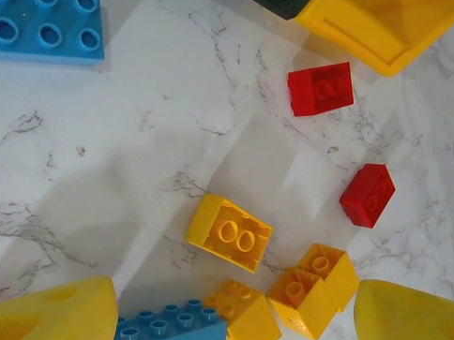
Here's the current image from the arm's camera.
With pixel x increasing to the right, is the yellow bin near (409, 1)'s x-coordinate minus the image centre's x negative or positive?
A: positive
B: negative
A
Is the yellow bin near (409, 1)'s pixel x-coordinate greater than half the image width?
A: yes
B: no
A
